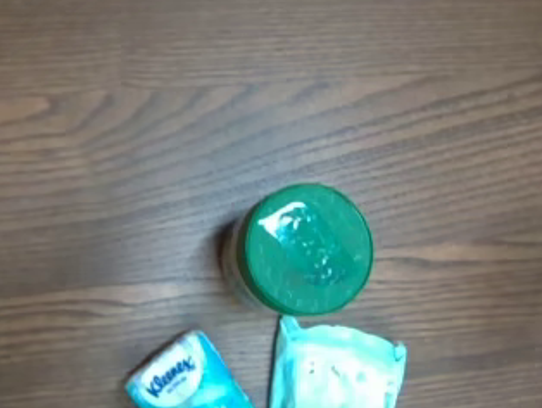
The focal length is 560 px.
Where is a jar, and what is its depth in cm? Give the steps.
Pixel: (297, 248)
Edge pixels: (254, 301), (352, 203)
Size in pixels = sqrt((352 - 254)^2 + (301 - 203)^2) = 139 px
True size ≈ 6.8 cm
Depth = focal length * true size / size in pixels = 560 * 6.8 / 139 = 27.4 cm
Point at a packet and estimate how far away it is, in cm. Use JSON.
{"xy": [337, 363], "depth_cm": 32.5}
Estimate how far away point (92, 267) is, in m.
0.34
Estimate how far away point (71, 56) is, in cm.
36.3
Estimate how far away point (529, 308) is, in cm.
37.5
